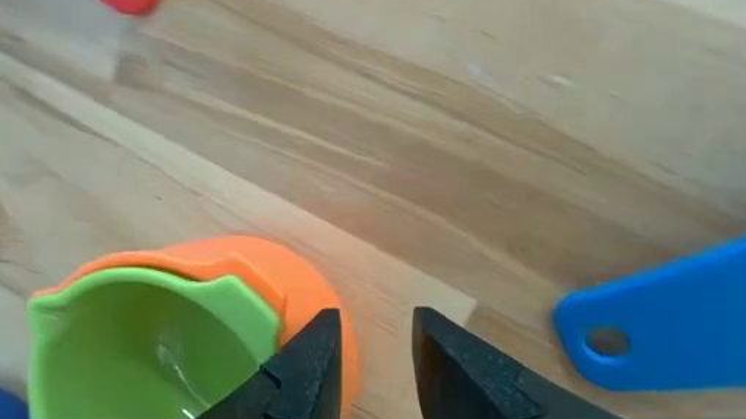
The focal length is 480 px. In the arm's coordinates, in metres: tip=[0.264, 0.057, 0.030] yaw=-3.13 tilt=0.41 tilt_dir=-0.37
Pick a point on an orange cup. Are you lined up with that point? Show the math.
Orange cup: pixel (305, 298)
Going straight down, the gripper lands at: (422, 279)
Error right in the image ≈ -0.026 m
Error up in the image ≈ -0.001 m
Image right, in the arm's axes = (cos(yaw), sin(yaw)) = (cos(-3.13), sin(-3.13)) = (-1.000, -0.012)
Image up, in the arm's axes = (-sin(yaw), cos(yaw)) = (0.012, -1.000)
Move = error right × image right + error up × image up = -0.026 × (-1.000, -0.012) + (-0.001) × (0.012, -1.000) = (0.026, 0.001) m
New position = tip + move = (0.264, 0.057) + (0.026, 0.001) = (0.290, 0.058) m
Distance to move = √(0.026² + 0.001²) = 0.026 m
Lined up (within 0.02 m)? 0.026 ≥ 0.02, so no
